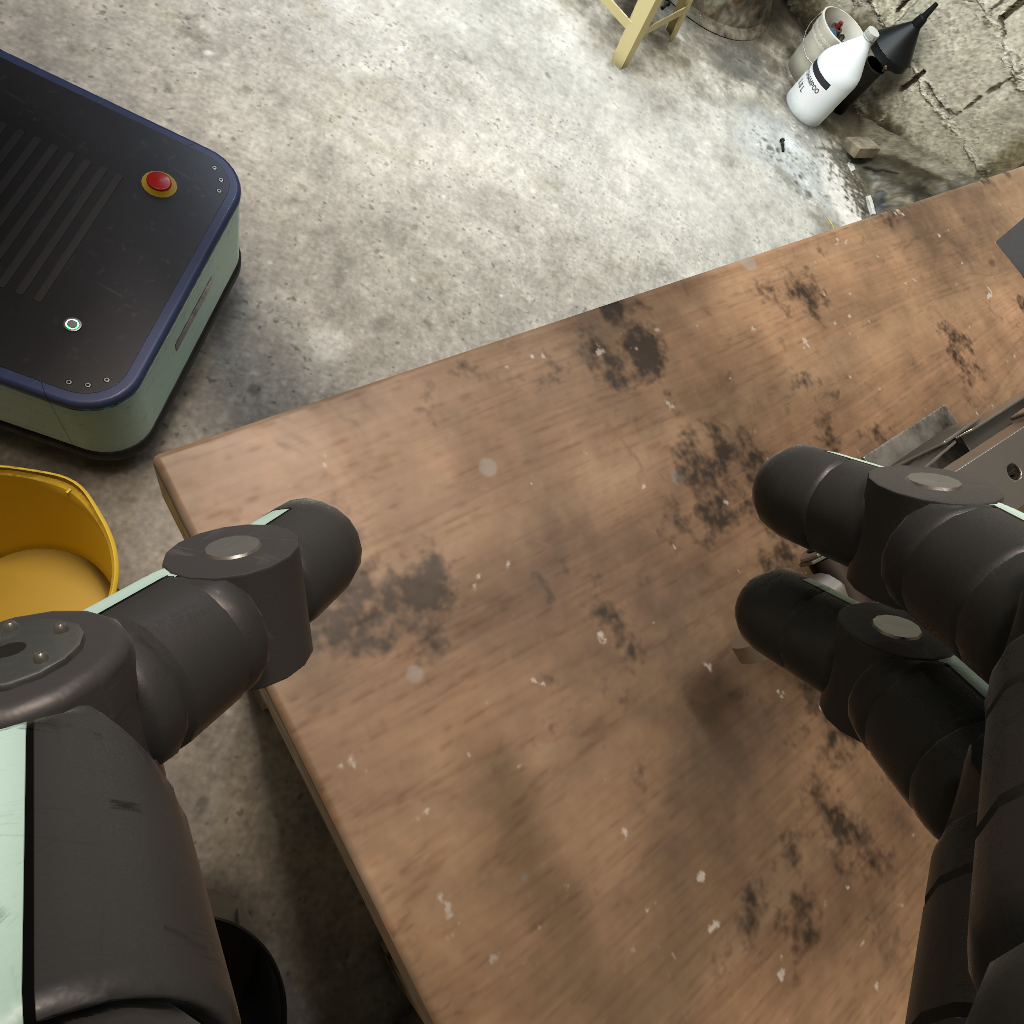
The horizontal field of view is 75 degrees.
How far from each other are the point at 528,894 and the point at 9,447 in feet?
3.714

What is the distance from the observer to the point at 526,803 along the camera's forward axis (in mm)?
301

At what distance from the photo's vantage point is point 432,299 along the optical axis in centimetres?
142.7

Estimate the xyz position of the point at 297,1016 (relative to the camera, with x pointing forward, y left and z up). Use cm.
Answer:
(96.3, 31.3, -73.6)

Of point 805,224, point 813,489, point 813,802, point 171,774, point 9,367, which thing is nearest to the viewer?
point 813,489

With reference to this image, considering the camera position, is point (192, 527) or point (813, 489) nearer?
point (813, 489)

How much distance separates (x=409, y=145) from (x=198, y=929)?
173.0cm

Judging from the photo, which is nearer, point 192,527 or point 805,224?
point 192,527

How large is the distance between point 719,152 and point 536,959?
2.193m

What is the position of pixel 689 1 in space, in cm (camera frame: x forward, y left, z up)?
(192.5, -51.8, 148.9)

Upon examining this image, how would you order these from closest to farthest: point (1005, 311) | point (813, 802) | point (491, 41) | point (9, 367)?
point (813, 802) → point (1005, 311) → point (9, 367) → point (491, 41)

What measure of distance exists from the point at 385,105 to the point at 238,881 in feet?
5.260

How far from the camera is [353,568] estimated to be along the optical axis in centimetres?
14.8

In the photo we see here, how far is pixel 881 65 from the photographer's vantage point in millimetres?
2172

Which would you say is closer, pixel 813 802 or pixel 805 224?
pixel 813 802

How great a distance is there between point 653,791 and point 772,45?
107.47 inches

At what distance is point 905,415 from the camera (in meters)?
0.491

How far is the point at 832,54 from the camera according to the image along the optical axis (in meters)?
2.027

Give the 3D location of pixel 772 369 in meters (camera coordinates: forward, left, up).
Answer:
(0.452, -0.178, 0.097)

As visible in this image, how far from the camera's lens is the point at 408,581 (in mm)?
311

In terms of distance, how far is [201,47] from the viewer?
139.8cm

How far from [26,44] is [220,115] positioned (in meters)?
0.345

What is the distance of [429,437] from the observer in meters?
0.338
